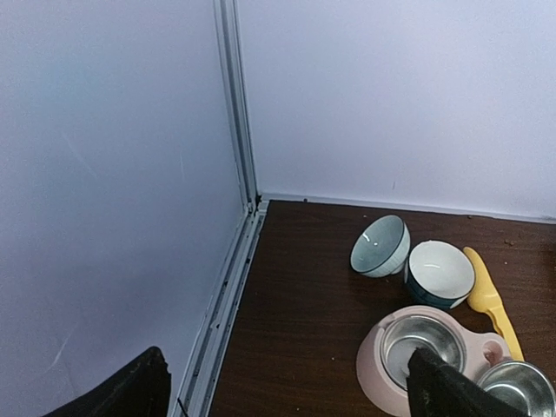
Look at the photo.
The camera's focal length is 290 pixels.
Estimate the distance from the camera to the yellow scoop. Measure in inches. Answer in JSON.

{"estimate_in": 14.3}

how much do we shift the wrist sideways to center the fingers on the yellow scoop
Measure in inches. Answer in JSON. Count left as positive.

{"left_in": -11.9}

